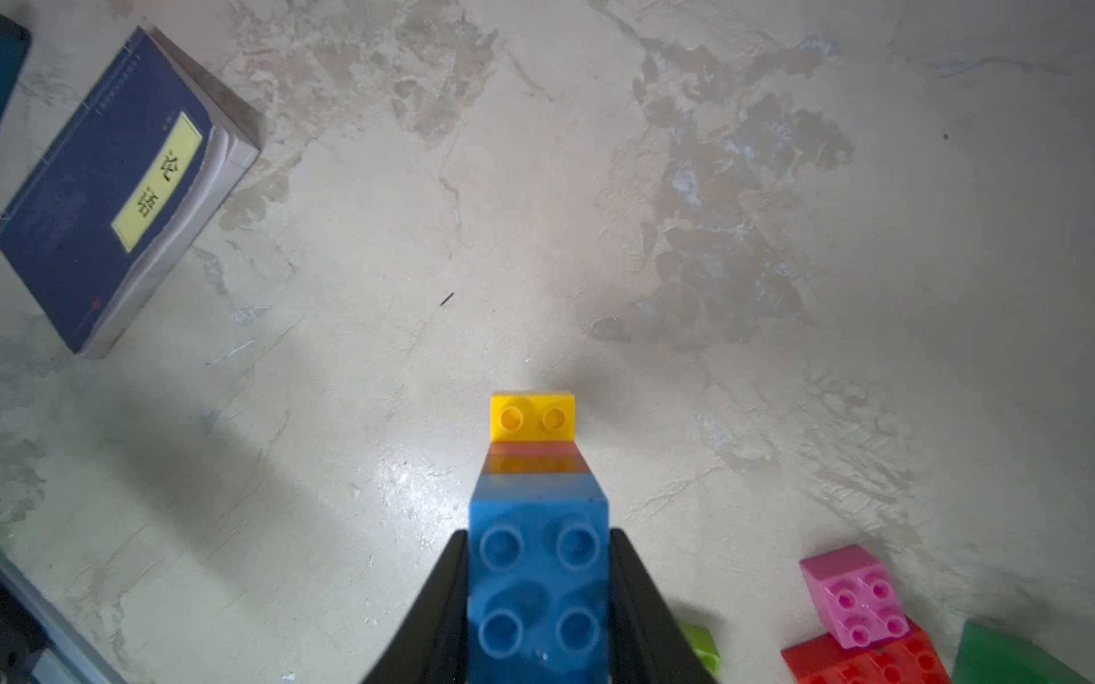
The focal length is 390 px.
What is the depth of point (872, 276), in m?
0.212
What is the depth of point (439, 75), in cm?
25.5
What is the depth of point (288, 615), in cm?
25.3
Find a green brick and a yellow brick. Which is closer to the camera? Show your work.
Green brick: pixel (998, 659), depth ≈ 18.3 cm
Yellow brick: pixel (530, 416), depth ≈ 14.5 cm
Depths: 14.5 < 18.3
Answer: yellow brick
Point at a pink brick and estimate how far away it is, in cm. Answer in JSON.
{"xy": [857, 604], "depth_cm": 18.6}
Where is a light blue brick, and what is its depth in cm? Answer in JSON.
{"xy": [538, 525], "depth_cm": 8.8}
